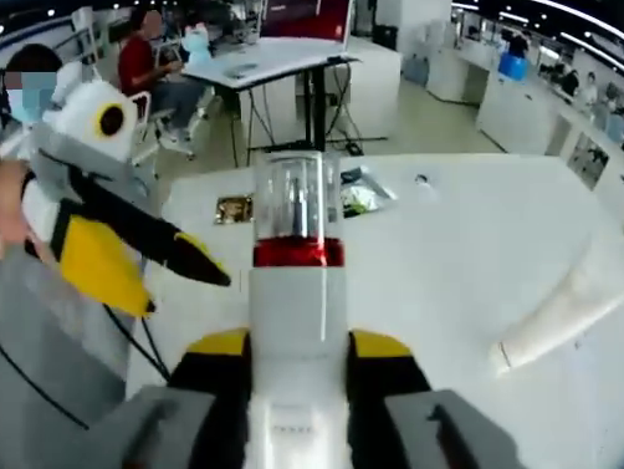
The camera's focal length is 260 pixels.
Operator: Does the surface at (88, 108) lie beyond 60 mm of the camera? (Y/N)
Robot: Y.
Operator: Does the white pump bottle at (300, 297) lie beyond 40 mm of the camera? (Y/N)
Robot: Y.
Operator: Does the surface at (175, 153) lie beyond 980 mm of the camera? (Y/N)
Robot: Y.
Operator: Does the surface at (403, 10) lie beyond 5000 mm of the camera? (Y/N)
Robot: N.
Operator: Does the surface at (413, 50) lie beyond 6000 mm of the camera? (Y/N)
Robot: N.
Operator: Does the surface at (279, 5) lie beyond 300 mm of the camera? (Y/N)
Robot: Y.
